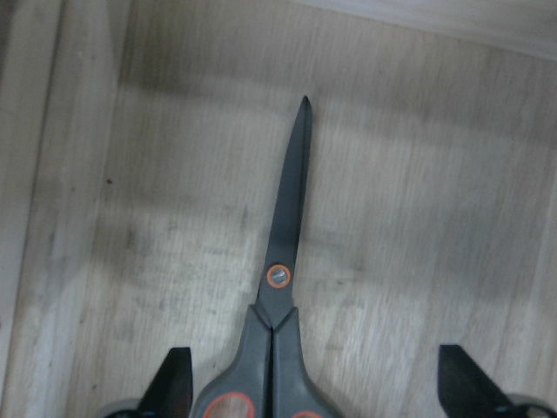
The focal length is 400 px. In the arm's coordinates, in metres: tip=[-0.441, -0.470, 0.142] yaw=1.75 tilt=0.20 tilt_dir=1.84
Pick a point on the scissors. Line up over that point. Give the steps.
Scissors: at (265, 376)
Where the gripper would land: (297, 332)
Gap right in the image ~ -0.015 m
Gap up in the image ~ -0.020 m
Image right, in the arm's axes = (cos(yaw), sin(yaw)) = (cos(1.75), sin(1.75)) = (-0.178, 0.984)
Image up, in the arm's axes = (-sin(yaw), cos(yaw)) = (-0.984, -0.178)
Move = gap right * image right + gap up * image up = -0.015 * (-0.178, 0.984) + (-0.020) * (-0.984, -0.178) = (0.022, -0.011) m
Goal = tip + move = (-0.441, -0.470) + (0.022, -0.011) = (-0.419, -0.481) m
Length of the move = sqrt(0.022**2 + (-0.011)**2) = 0.025 m
Lined up already (within 0.02 m)? 0.025 >= 0.02, so no
